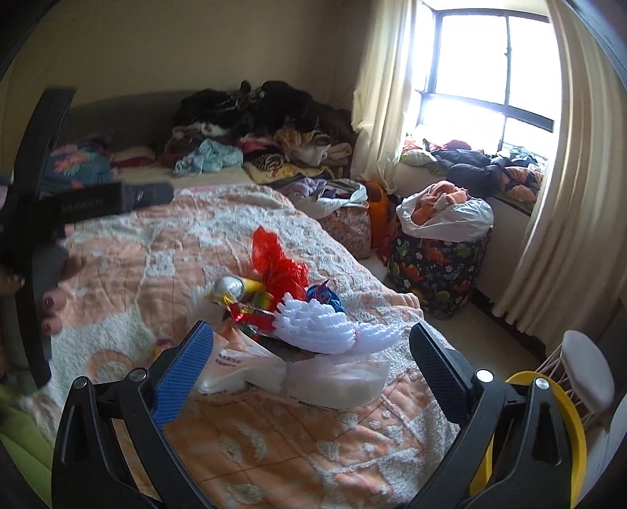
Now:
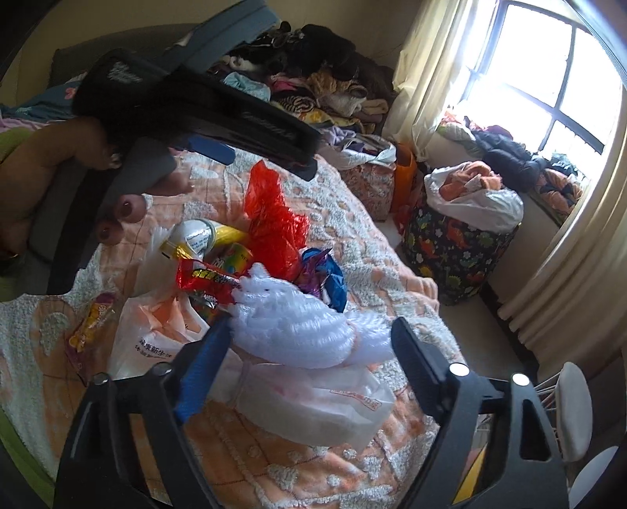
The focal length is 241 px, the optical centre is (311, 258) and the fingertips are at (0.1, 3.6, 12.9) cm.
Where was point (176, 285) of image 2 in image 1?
[231, 320]
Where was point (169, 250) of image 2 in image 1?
[218, 299]
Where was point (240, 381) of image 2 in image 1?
[287, 373]
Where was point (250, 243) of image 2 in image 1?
[269, 289]
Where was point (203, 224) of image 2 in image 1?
[235, 279]
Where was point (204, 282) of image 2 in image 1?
[248, 316]
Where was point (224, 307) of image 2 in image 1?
[263, 332]
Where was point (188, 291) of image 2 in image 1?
[239, 323]
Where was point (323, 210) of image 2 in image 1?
[314, 257]
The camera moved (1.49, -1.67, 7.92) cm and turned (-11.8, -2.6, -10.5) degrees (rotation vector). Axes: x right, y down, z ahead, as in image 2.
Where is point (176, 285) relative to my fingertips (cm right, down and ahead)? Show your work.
Same point in image 1: (231, 320)
Lens distortion: too large to triangulate
Depth by eye ≈ 13.2 cm
Right of the camera ≈ -8.3 cm
Down from the camera ≈ 1.7 cm
From the fingertips = (right, down, depth) − fingertips = (-8.3, 1.7, 13.2) − (0.1, 3.6, 12.9) = (-8.4, -1.9, 0.3) cm
Between the fingers? no
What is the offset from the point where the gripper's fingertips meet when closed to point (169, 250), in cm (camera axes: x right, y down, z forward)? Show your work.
Same point in image 1: (218, 299)
Lens distortion: too large to triangulate
Depth by eye ≈ 14.3 cm
Right of the camera ≈ -9.6 cm
Down from the camera ≈ -0.5 cm
From the fingertips = (right, down, depth) − fingertips = (-9.6, -0.5, 14.3) − (0.1, 3.6, 12.9) = (-9.7, -4.1, 1.4) cm
Between the fingers? no
